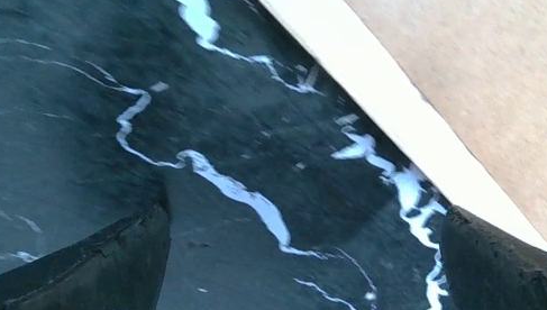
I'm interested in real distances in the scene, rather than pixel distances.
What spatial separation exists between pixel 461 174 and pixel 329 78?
49 millimetres

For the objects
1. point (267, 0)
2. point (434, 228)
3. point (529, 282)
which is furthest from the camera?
point (434, 228)

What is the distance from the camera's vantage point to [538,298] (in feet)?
0.268

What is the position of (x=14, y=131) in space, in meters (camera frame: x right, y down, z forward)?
(-0.069, -0.006, 0.134)

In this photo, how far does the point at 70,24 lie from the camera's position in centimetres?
12.5

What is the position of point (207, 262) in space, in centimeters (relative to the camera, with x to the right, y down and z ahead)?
(-2.2, 3.6, 16.4)

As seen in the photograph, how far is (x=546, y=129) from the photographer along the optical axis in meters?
0.152

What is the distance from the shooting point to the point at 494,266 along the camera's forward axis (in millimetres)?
102

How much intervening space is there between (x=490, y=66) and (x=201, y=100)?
85 mm

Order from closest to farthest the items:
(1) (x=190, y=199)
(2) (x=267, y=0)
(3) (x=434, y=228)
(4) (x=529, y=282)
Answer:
(4) (x=529, y=282) < (2) (x=267, y=0) < (1) (x=190, y=199) < (3) (x=434, y=228)

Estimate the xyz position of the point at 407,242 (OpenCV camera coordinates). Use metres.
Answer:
(0.049, 0.032, 0.176)

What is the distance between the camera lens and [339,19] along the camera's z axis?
0.378 ft

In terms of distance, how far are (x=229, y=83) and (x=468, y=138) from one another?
0.247ft

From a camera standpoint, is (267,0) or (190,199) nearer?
(267,0)

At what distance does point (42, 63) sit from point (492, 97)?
0.127 m

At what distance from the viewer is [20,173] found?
140 millimetres

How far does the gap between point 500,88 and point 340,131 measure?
50mm

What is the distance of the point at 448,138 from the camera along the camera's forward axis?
0.446 ft

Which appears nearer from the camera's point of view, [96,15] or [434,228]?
[96,15]

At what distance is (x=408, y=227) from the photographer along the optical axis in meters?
0.173

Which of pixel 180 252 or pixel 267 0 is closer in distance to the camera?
pixel 267 0

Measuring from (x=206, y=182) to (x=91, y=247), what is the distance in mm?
49

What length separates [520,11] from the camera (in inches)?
5.23
